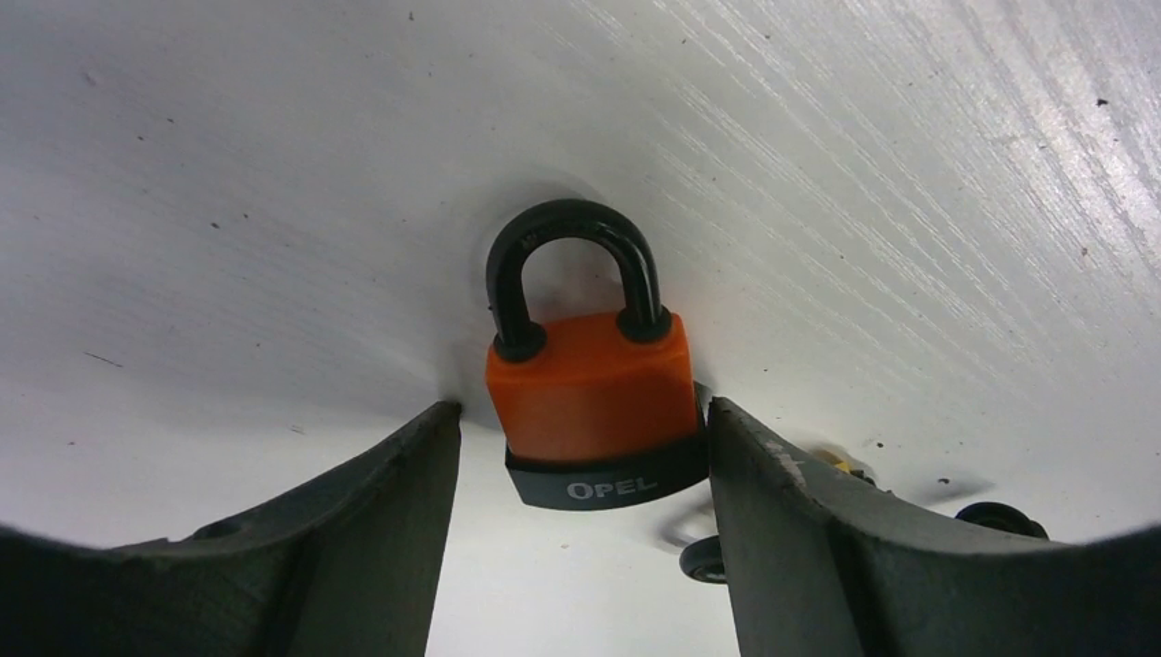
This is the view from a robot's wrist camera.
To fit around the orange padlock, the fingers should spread 4.0 cm.
